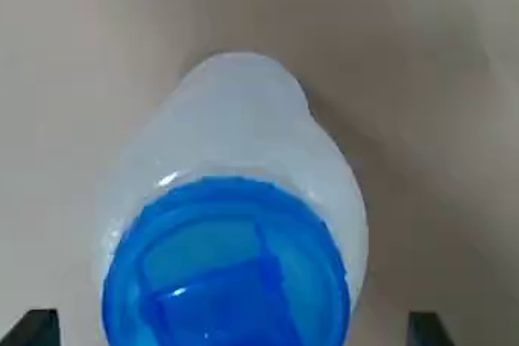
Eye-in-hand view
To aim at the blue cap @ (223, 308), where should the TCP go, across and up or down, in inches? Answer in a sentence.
I'd say 0.1 inches left and 0.5 inches up.

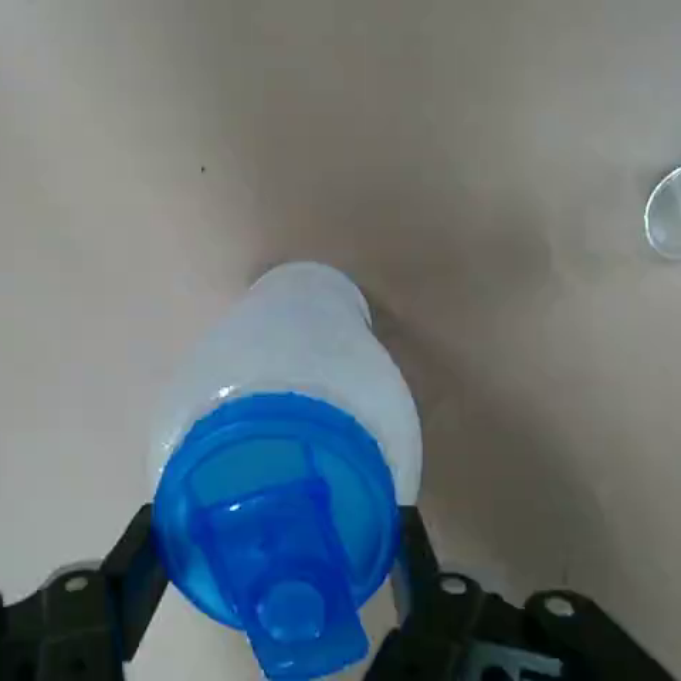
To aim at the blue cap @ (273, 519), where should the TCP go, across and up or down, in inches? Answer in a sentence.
I'd say 0.0 inches left and 0.6 inches up.

